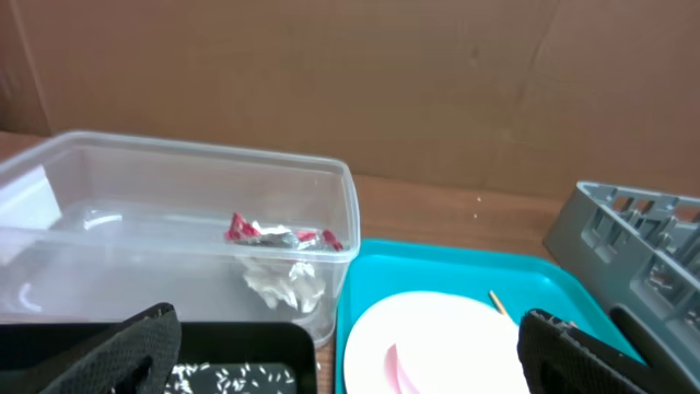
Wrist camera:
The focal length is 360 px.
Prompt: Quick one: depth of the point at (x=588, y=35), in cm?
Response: 54.6 cm.

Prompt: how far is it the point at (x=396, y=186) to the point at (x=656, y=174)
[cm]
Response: 50.7 cm.

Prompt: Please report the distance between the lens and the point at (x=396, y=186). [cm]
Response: 63.5 cm.

